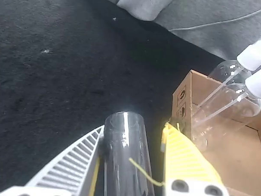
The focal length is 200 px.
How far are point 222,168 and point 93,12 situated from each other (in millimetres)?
336

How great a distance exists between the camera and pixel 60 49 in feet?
0.931

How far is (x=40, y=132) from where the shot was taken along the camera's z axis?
20.2cm

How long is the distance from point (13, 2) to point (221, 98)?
13.45 inches

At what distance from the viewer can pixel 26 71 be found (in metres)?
0.240

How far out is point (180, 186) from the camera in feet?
0.262

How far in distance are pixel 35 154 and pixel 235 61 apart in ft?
0.775

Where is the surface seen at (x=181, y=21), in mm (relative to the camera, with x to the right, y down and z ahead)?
(104, -158, 400)

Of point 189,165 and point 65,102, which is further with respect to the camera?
point 65,102

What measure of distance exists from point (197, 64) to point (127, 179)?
1.063 ft

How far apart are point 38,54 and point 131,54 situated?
0.479 ft

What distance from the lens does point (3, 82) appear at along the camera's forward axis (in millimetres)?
221

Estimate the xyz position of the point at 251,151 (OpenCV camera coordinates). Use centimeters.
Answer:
(17.7, 7.8, 29.1)

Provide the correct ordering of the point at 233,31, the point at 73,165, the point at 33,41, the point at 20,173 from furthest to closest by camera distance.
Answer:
the point at 233,31 → the point at 33,41 → the point at 20,173 → the point at 73,165

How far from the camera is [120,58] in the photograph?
0.319 meters

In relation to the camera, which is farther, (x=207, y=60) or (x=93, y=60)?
(x=207, y=60)

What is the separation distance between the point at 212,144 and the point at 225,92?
3.19 inches

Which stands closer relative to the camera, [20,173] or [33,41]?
[20,173]

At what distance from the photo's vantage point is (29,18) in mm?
300

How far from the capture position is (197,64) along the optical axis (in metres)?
0.393

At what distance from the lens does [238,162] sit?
0.269 m

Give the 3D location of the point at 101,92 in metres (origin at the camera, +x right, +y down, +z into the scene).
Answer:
(-0.039, -0.007, 0.262)

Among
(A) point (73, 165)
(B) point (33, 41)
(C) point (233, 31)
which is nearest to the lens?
(A) point (73, 165)
